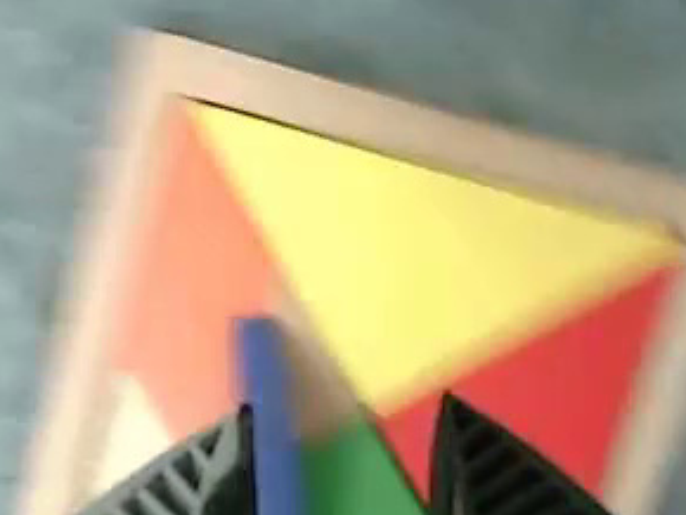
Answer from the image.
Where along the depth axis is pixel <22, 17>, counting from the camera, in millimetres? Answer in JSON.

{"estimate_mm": 194}

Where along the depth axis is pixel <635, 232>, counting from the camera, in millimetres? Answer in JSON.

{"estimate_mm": 195}

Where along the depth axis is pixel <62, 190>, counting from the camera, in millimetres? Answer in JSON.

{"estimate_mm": 198}

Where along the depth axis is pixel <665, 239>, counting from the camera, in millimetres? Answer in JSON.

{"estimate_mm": 196}

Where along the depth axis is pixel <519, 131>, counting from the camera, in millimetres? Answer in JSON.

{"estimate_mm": 198}

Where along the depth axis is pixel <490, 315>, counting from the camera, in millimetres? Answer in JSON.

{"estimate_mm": 197}

